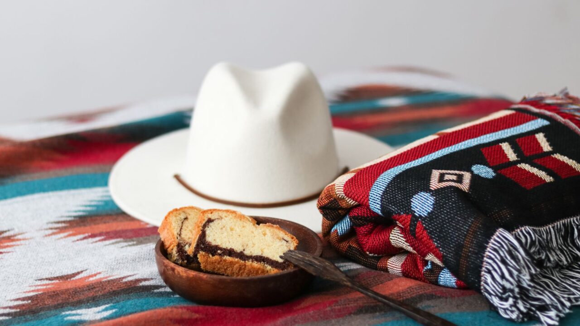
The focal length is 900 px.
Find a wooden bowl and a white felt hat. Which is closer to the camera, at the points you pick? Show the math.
Wooden bowl: at (242, 285), depth ≈ 81.3 cm
White felt hat: at (245, 151), depth ≈ 105.4 cm
Compare the depths: 81.3 < 105.4
Closer to the camera: wooden bowl
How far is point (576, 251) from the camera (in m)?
0.882
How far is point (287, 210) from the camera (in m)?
1.062
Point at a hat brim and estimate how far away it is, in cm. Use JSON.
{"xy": [166, 193], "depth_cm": 110.6}
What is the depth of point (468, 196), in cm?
84.3
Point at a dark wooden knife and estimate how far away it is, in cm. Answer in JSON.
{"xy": [344, 280], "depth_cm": 81.3}
